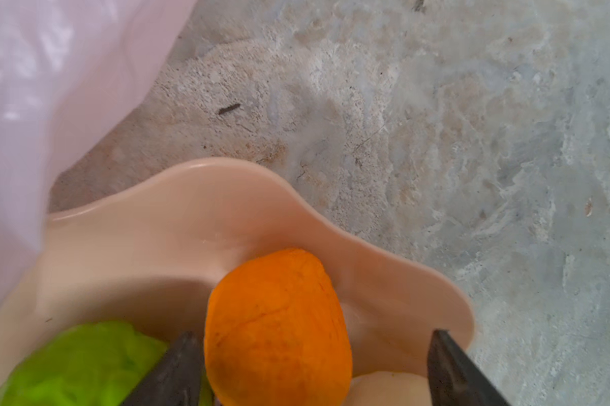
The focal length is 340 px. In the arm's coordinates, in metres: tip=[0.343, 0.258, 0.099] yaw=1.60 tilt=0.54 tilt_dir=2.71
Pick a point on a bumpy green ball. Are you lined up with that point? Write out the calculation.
Bumpy green ball: pixel (79, 376)
Going straight down, the gripper lands at: (265, 260)
Error right in the picture ≈ -0.065 m
Error up in the picture ≈ -0.013 m
Picture right, in the arm's axes = (cos(yaw), sin(yaw)) = (cos(1.60), sin(1.60)) = (-0.029, 1.000)
Picture up, in the arm's axes = (-sin(yaw), cos(yaw)) = (-1.000, -0.029)
Move = error right * picture right + error up * picture up = -0.065 * (-0.029, 1.000) + (-0.013) * (-1.000, -0.029) = (0.015, -0.065) m
Target = tip + move = (0.343, 0.258) + (0.015, -0.065) = (0.358, 0.193) m
Length of the move = sqrt(0.015^2 + (-0.065)^2) = 0.067 m
Lined up (within 0.02 m)? 0.067 >= 0.02, so no
